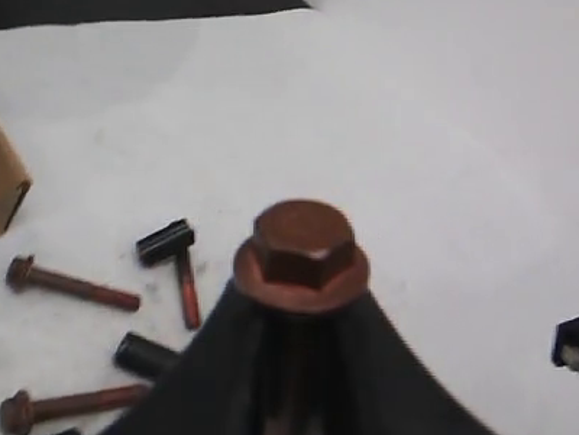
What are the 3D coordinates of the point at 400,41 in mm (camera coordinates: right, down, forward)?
(134, -211, 844)

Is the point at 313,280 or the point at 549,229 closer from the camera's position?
the point at 313,280

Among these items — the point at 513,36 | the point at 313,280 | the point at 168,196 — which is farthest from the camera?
the point at 513,36

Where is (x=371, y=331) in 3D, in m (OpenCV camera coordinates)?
(0.011, 0.015, 0.098)

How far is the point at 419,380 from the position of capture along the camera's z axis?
0.09m

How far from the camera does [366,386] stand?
0.09 metres

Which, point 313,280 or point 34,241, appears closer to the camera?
point 313,280

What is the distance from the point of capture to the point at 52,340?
38.6 cm

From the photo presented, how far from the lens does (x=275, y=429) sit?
115 millimetres

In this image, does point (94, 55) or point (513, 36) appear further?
point (513, 36)

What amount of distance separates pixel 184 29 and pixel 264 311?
2.080ft

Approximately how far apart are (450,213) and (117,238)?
0.34m

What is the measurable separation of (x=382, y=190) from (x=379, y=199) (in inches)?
0.66

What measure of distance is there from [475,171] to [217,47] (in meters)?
0.31

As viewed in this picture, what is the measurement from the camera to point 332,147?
66.5cm

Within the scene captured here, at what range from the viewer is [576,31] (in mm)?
719

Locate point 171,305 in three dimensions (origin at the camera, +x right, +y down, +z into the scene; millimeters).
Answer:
(-71, 52, 440)

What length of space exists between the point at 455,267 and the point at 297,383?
0.53 meters

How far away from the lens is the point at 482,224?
27.25 inches

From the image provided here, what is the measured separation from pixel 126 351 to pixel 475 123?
1.827 ft

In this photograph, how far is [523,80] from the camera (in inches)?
30.34

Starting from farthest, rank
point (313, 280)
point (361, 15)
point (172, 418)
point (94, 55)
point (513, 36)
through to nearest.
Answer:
point (361, 15) > point (513, 36) > point (94, 55) > point (313, 280) > point (172, 418)

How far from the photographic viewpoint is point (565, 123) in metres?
0.76
